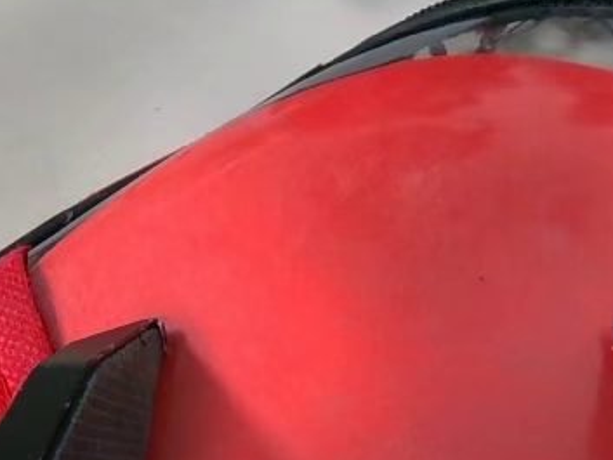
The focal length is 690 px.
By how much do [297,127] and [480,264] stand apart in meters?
0.040

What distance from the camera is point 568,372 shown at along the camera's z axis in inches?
3.86

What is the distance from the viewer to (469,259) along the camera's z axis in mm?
106

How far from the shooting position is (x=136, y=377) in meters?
0.087

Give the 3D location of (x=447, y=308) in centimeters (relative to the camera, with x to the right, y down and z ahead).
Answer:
(2.1, 1.2, 10.2)

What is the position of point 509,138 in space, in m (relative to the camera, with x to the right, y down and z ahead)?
(0.035, -0.016, 0.118)

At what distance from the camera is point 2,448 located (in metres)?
0.064

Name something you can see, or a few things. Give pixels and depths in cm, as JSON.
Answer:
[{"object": "table tennis paddle", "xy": [473, 320], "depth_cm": 10.1}]

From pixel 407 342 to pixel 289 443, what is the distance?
0.022 m

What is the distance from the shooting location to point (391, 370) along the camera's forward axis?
3.85 inches

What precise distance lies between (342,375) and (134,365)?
0.030 meters

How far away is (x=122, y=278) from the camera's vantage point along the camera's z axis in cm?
10.8

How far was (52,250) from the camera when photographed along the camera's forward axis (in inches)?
4.60

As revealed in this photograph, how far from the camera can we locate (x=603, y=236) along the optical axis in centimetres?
10.9

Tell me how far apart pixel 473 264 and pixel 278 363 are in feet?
0.110
